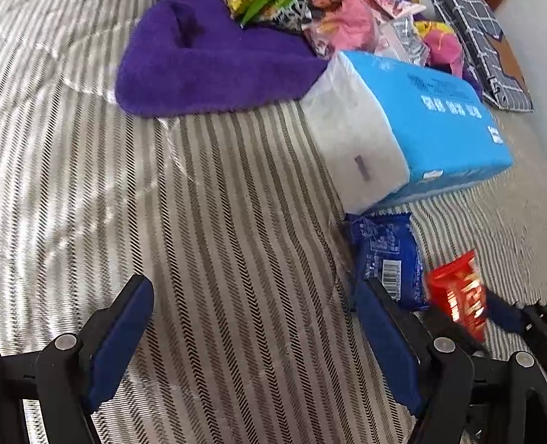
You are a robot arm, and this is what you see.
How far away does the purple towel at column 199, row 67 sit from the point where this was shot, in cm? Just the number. 14.5
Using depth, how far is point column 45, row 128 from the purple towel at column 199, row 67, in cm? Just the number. 9.5
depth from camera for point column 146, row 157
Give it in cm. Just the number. 15.0
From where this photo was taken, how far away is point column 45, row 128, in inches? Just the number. 5.3
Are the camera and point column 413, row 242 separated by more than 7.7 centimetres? yes
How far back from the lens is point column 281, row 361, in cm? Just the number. 13.6
